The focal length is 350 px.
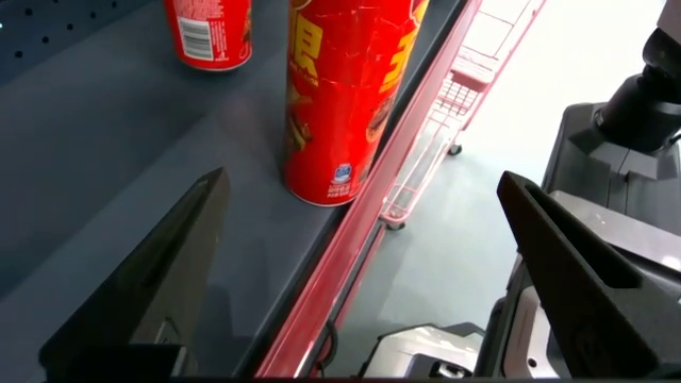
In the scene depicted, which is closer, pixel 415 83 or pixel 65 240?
pixel 65 240

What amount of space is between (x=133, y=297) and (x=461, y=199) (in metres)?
1.507

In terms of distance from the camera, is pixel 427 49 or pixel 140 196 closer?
pixel 140 196

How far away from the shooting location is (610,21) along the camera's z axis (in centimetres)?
226.8

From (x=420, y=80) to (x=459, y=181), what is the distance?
4.017ft

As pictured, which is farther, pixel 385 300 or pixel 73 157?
pixel 385 300

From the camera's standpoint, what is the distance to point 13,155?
25.7 cm

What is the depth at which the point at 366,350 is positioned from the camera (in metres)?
1.089

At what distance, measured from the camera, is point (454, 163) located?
1.575 m

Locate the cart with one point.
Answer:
[458, 96]

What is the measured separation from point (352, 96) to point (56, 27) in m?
0.303

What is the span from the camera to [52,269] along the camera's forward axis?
217 millimetres

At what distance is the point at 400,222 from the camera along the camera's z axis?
1.349 meters

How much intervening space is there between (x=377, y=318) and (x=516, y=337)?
859 mm

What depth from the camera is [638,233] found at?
0.377m

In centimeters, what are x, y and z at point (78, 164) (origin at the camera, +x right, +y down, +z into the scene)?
(-20.1, -2.6, 26.1)

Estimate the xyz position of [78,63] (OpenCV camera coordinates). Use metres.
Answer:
(-0.247, -0.126, 0.321)

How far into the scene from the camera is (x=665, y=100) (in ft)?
1.342
